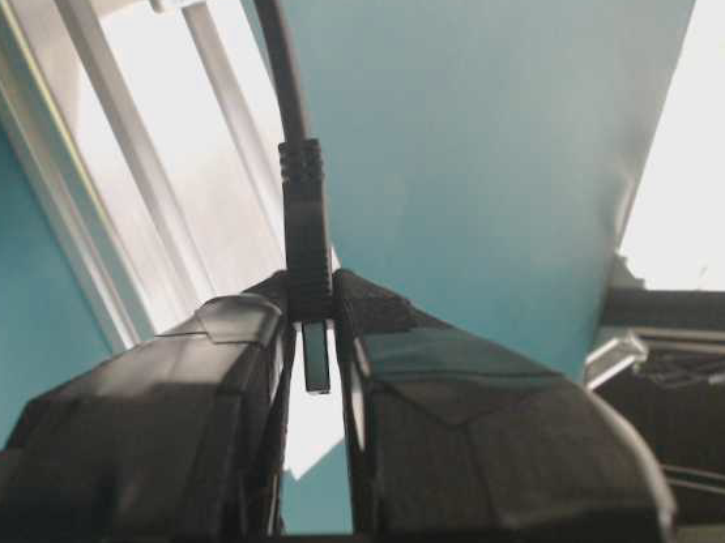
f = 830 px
Query: camera to pixel (72, 315) distance pls
Report lengths in cm.
Result: 20.5cm.
Query: Check whether the camera can see a plug.
Result: Yep.
Query: Which sits in front relative to the camera, pixel (561, 103) or pixel (116, 188)?
Result: Pixel (116, 188).
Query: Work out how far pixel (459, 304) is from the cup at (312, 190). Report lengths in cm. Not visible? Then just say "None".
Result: None
